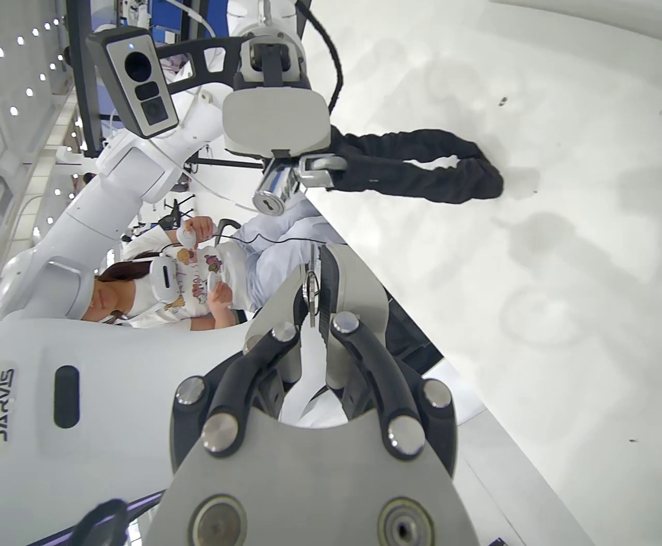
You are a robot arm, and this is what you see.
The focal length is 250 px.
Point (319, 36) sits 46.7 centimeters from the camera.
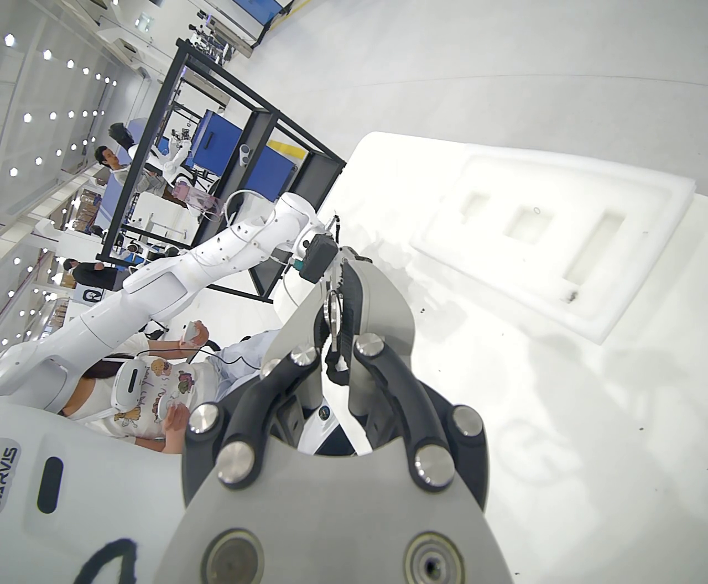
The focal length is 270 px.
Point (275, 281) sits 123.3 centimeters from the camera.
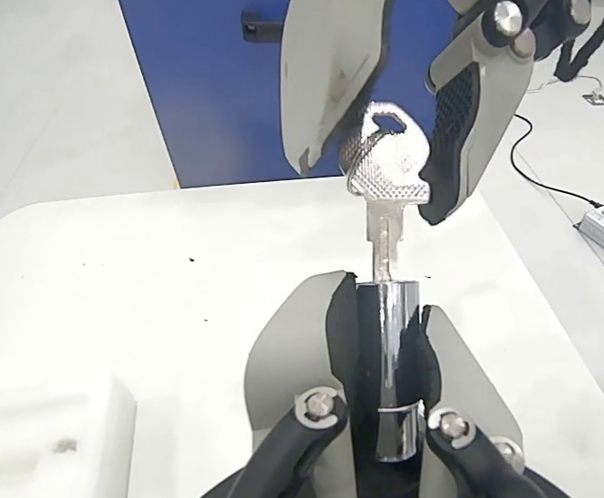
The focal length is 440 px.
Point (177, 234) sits 54.2 centimeters from the camera.
